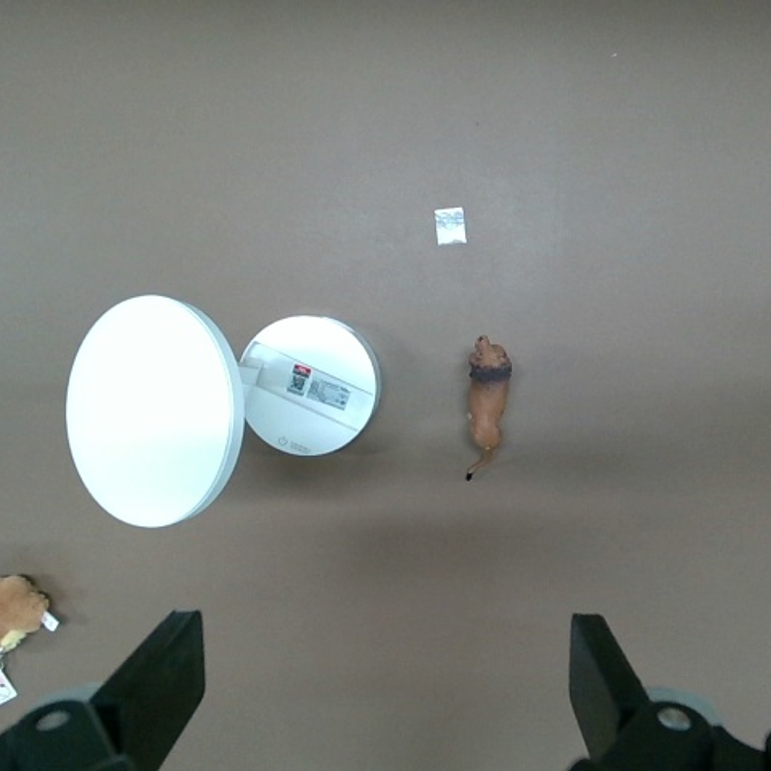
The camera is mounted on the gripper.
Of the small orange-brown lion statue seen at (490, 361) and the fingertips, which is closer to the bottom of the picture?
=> the fingertips
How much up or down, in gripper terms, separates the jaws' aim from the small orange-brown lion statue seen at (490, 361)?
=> 5.8 cm up
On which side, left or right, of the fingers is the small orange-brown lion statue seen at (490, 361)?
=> right
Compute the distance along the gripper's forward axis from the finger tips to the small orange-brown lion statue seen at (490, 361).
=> 30.9 cm
